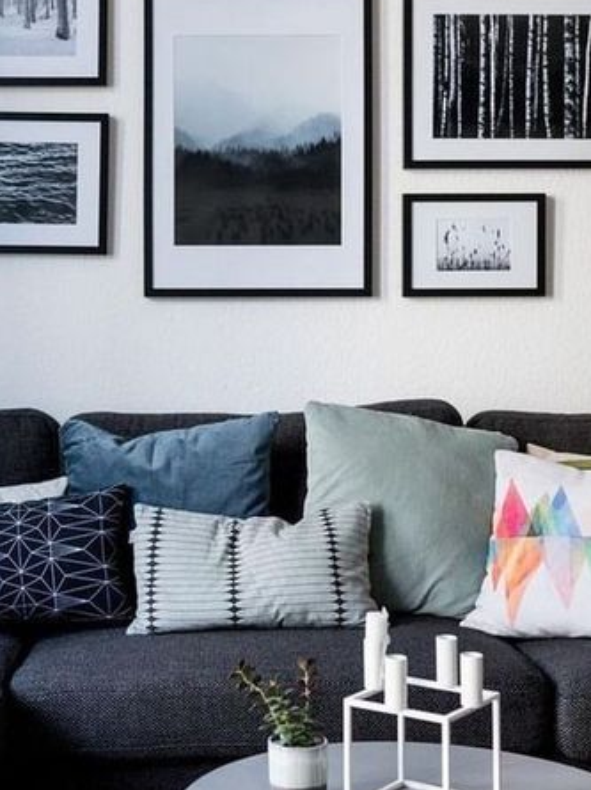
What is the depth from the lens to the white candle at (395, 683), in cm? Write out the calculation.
Opposite edges: (395, 654), (395, 712)
Physical size across the view ≈ 8.1 cm
Size in the image = 712 - 654 = 58 px
Focal length ≈ 1480 px
Depth = focal length · physical size / size in the image = 1480 · 8.1 / 58 = 206.7 cm
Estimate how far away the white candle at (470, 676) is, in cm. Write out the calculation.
Opposite edges: (472, 651), (471, 707)
Physical size across the view ≈ 7.7 cm
Size in the image = √((472 - 471)² + (707 - 651)²) = 56 px
Depth = focal length · physical size / size in the image = 1480 · 7.7 / 56 = 203.5 cm
